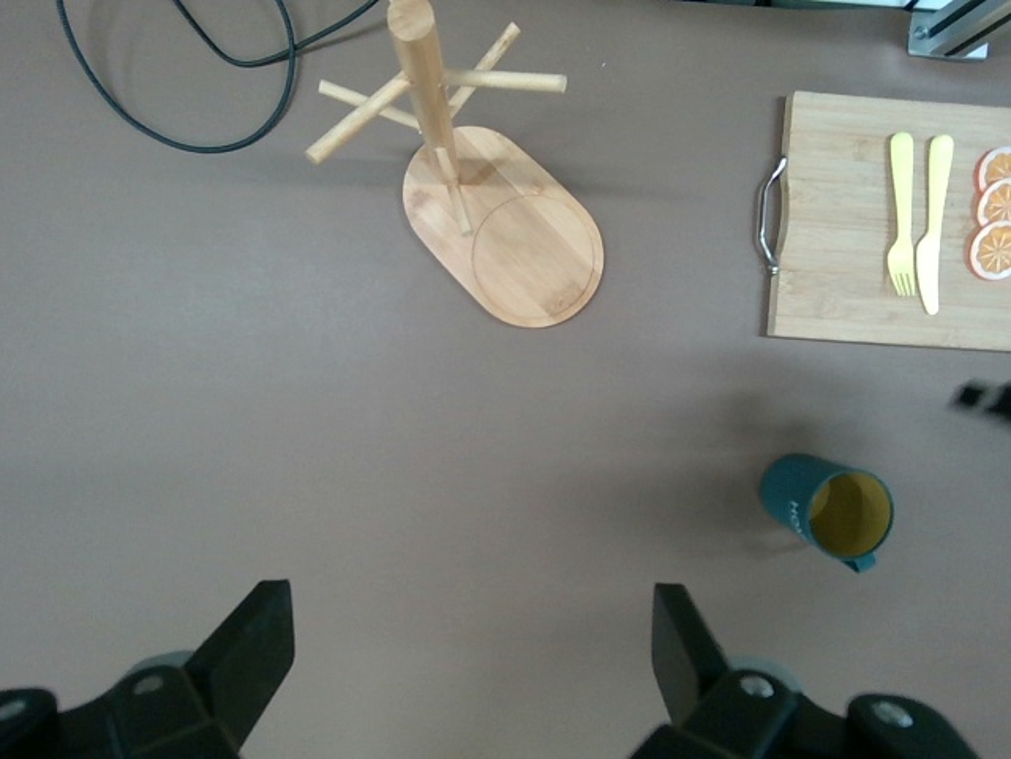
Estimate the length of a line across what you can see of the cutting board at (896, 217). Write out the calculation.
True span: about 23.8 cm
Edges: (888, 344), (905, 101)
Span in the image = sqrt((905 - 888)^2 + (344 - 101)^2) = 244 px
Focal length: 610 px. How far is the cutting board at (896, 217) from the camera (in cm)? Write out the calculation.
Distance from the camera = focal length * true span / span in the image = 610 * 23.8 / 244 = 59.5 cm
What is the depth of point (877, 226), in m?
0.603
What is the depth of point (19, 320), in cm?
58.9
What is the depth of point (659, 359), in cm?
61.9
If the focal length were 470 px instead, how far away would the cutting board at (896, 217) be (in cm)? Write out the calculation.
Distance from the camera = focal length * true span / span in the image = 470 * 23.8 / 244 = 45.8 cm
